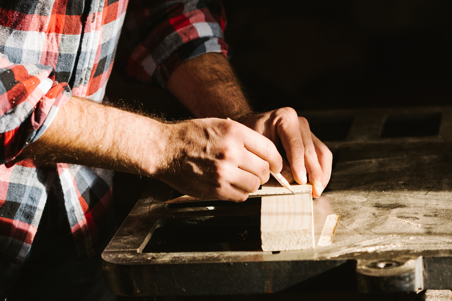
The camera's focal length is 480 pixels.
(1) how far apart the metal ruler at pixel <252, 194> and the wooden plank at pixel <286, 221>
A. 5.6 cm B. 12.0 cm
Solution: B. 12.0 cm
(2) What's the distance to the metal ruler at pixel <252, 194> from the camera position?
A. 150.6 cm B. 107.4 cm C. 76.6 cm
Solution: C. 76.6 cm
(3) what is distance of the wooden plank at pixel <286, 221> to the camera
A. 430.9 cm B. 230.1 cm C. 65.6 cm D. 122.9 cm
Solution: C. 65.6 cm
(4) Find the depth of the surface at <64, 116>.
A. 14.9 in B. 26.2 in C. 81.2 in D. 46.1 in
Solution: B. 26.2 in
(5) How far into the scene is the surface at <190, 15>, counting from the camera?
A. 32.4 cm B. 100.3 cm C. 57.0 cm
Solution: B. 100.3 cm
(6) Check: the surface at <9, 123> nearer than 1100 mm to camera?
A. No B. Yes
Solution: B. Yes
